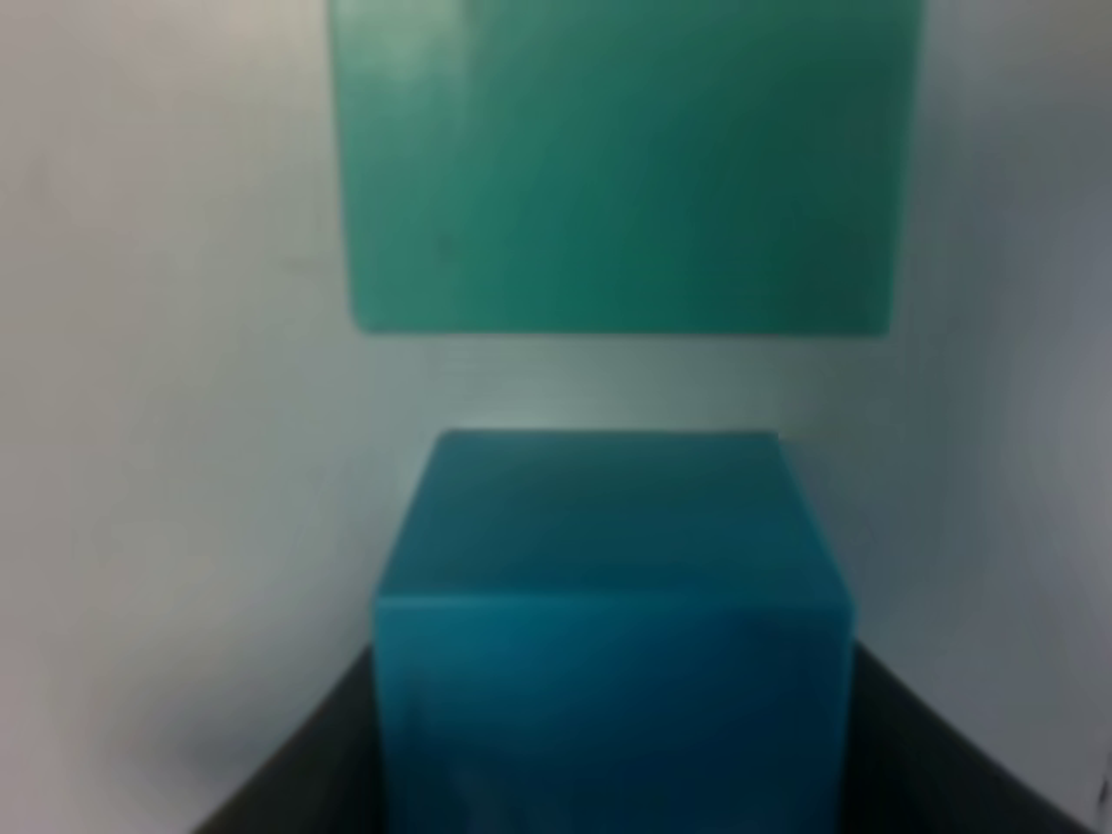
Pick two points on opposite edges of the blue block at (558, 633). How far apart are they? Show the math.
Actual size ≈ 4.3 cm
Opposite edges: (374, 633), (852, 633)
Apparent size = 852 - 374 = 478 px
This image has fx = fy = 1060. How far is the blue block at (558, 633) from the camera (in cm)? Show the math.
Depth = focal length * actual size / apparent size = 1060 * 4.3 / 478 = 9.5 cm
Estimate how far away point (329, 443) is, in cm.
11.7
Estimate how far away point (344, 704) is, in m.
0.105
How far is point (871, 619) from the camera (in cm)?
12.9
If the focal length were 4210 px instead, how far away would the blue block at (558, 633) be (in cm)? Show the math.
Depth = focal length * actual size / apparent size = 4210 * 4.3 / 478 = 37.9 cm
